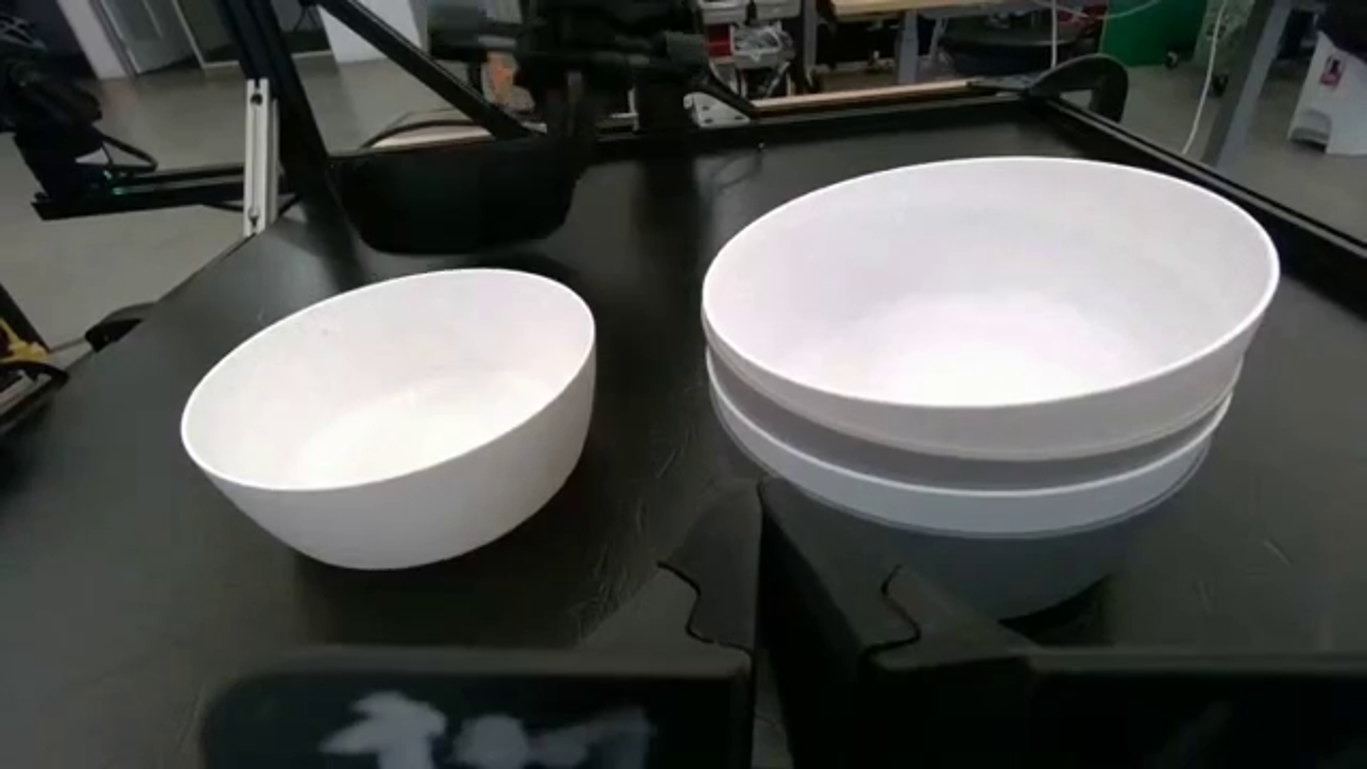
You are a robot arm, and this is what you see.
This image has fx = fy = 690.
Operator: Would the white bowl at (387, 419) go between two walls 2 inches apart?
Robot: no
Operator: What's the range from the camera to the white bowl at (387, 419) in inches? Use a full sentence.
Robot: Looking through the camera, the white bowl at (387, 419) is about 13.1 inches away.
